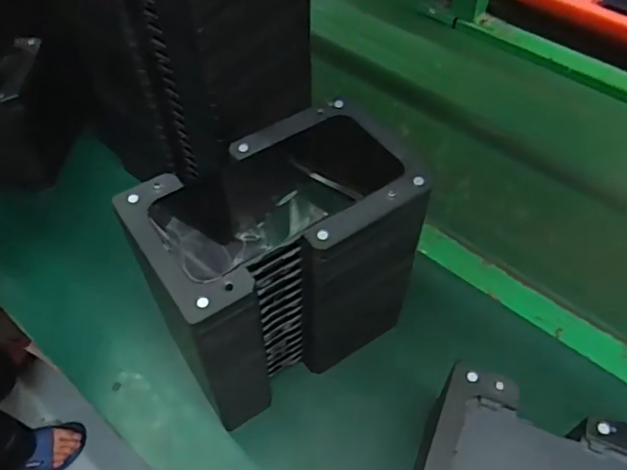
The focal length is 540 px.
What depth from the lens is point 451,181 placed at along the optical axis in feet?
2.040

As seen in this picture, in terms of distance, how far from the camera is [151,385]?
468mm

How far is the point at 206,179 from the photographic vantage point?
458mm

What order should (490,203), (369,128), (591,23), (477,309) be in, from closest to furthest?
(369,128) < (477,309) < (490,203) < (591,23)

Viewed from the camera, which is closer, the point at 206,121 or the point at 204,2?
the point at 204,2

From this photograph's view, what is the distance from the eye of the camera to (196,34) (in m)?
0.343

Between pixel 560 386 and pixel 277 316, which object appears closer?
pixel 277 316

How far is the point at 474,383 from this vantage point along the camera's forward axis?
0.348 meters

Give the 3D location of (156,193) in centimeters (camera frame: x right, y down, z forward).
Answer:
(-10.1, -2.6, 34.6)

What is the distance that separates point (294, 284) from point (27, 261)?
325mm

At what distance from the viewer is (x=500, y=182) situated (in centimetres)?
62.5

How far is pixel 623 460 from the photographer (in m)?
0.321

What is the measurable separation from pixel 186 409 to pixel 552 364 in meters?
0.312

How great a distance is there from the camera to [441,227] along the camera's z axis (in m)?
0.568

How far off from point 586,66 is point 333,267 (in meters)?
0.575

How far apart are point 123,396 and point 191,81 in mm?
268

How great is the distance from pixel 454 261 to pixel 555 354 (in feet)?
0.413

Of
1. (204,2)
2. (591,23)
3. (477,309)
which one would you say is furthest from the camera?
(591,23)

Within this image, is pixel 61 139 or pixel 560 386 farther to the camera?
pixel 61 139

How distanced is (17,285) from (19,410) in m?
0.855

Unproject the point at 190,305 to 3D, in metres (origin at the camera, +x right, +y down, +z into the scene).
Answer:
(-0.067, 0.038, 0.295)

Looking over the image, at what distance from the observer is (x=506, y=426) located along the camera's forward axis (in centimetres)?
33.5

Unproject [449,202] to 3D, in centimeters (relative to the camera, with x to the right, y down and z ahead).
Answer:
(15.1, -3.6, 59.7)
